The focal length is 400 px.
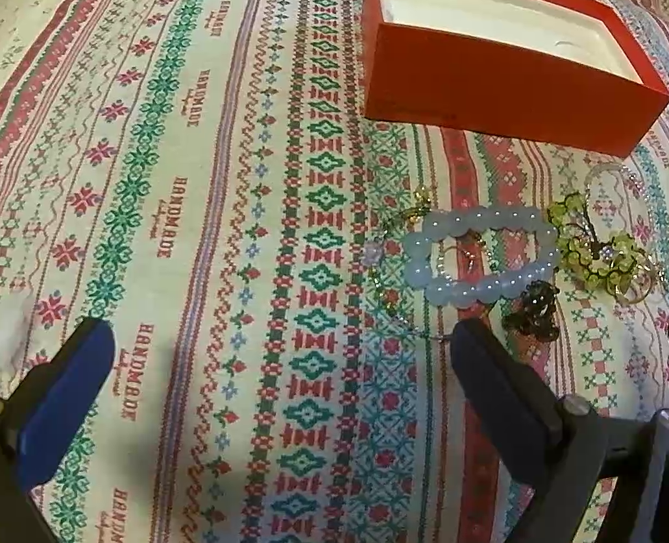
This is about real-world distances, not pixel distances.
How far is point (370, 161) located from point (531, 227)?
85mm

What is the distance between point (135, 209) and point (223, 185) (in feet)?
0.140

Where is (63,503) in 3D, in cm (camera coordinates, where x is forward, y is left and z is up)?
(11.8, 10.6, -10.4)

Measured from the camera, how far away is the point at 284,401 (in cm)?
13.8

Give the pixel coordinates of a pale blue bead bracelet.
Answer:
(481,294)

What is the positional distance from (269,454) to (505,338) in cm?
10.3

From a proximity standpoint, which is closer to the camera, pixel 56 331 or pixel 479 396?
pixel 479 396

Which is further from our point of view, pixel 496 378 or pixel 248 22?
pixel 248 22

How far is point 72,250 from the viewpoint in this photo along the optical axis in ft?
0.506

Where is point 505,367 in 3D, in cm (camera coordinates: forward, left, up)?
(8.6, -4.0, -2.3)

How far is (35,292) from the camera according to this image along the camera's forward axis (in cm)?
14.7

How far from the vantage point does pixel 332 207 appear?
0.557ft

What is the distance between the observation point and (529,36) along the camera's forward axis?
0.179 m

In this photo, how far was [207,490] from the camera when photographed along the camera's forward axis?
124 mm

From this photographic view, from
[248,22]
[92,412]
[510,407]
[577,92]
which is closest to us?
[510,407]

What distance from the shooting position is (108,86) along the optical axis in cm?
18.8

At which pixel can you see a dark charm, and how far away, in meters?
(533, 311), 0.155 meters

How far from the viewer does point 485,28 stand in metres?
0.175

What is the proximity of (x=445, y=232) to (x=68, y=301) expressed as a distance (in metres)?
0.169

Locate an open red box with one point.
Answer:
(510, 96)
